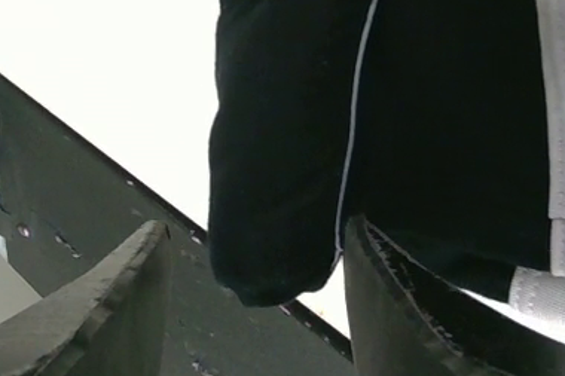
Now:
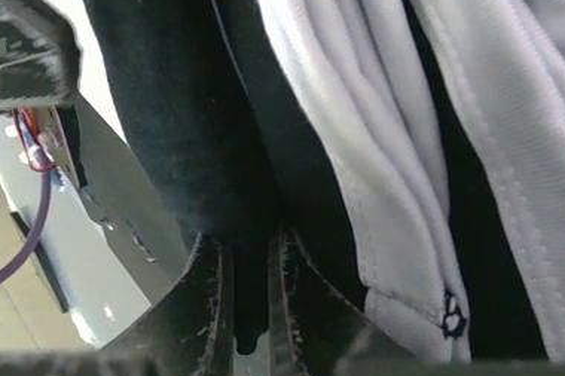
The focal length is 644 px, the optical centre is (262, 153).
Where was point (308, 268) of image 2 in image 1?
on the gripper
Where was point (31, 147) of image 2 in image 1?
out of view
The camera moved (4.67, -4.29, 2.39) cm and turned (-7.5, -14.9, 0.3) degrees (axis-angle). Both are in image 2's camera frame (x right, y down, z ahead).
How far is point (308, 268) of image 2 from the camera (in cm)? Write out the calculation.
Same point in image 1: it moves with the camera, so can't triangulate
Estimated depth ≈ 10.9 cm
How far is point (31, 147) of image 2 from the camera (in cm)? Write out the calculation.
Same point in image 1: out of view, so can't triangulate
Estimated depth ≈ 41.9 cm
